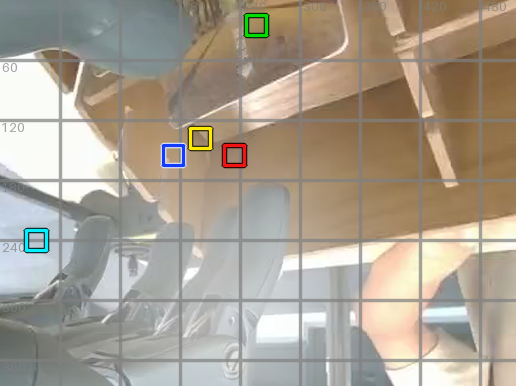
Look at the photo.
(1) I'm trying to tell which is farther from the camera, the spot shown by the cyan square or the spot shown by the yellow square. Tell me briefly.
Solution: I'd go with the spot shown by the cyan square.
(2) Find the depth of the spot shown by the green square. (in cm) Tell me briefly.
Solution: 12.9 cm or so.
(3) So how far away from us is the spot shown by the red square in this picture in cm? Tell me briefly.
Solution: I'd estimate 22.0 cm.
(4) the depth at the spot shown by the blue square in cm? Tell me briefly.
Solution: Maybe 20.7 cm.
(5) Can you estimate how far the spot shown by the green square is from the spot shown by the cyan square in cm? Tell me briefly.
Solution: I'd say 255.8 cm.
